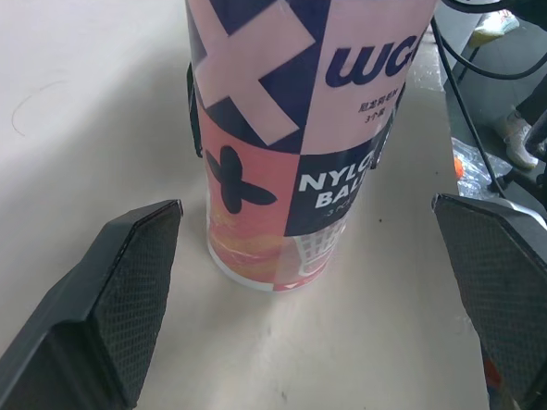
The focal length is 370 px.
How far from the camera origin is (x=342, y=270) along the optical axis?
0.594ft

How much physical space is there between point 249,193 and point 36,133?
0.584 feet

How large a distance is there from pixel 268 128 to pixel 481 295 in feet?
0.203

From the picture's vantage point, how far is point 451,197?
9.3 cm

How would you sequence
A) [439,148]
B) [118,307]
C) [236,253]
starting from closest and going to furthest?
[118,307]
[236,253]
[439,148]

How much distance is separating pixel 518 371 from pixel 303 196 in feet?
0.214

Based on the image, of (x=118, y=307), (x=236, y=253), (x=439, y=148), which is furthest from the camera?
(x=439, y=148)

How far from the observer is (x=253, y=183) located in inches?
4.24

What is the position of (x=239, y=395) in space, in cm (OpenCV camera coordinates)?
(-1.3, 7.2, 13.9)

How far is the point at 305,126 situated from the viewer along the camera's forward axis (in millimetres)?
89

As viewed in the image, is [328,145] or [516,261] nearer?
[516,261]

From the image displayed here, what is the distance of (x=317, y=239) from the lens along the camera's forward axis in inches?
5.19

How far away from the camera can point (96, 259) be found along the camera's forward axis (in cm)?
6.6

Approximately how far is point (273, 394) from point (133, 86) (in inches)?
8.74

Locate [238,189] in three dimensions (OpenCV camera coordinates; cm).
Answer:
(-1.1, -0.5, 11.2)

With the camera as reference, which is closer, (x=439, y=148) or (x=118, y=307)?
(x=118, y=307)

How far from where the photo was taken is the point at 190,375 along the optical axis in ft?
0.466

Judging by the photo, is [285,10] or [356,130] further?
[356,130]

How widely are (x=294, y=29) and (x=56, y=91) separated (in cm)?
23.7

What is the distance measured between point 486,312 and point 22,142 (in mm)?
243

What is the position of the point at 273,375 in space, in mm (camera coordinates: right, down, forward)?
(0, 68, 146)

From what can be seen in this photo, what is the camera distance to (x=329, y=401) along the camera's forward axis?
0.142 metres

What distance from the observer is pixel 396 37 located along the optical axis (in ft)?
0.253
